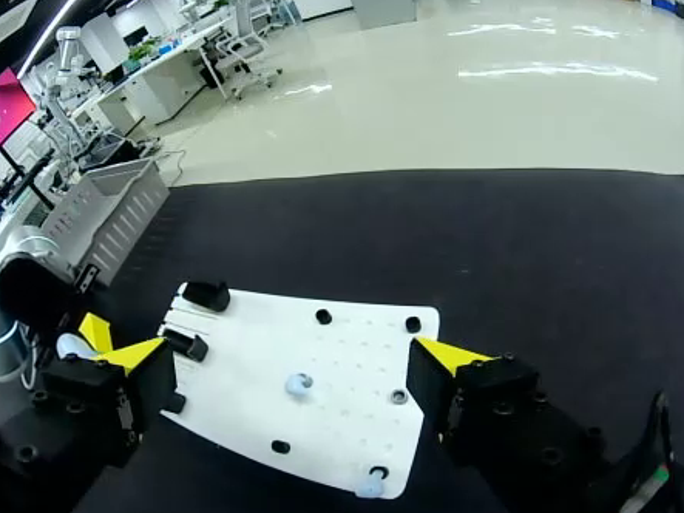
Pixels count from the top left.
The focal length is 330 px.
- Nearer to camera: the point at 115,451, or the board near 335,363?
= point at 115,451
- How far away does the earbud near 300,383 sit from the point where this was shot? Give it in meters. Just the number.
= 0.23
- Could you check which is nearer to the camera, the point at 527,302 or the point at 331,115?
= point at 527,302
- Judging from the image, how far is the board near 335,363 from the earbud near 300,383? Give it in meters. Just the number.
= 0.04
- From the camera's point of view, which is nearer: the point at 480,40 or the point at 266,90?
= point at 480,40
- Camera-to-point at 125,129 range? Give it in meters. Just the number.
= 3.39
- Along the viewing direction, how far away is the point at 226,122? Give it in meters. Just the number.
= 2.56
